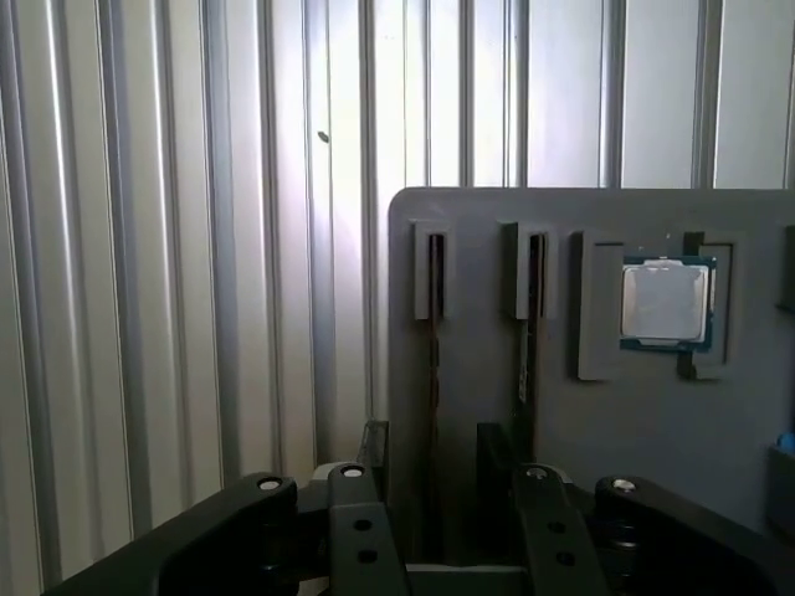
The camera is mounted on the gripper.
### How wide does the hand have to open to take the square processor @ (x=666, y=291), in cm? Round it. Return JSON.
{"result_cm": 3}

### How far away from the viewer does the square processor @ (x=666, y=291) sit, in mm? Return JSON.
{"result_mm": 189}

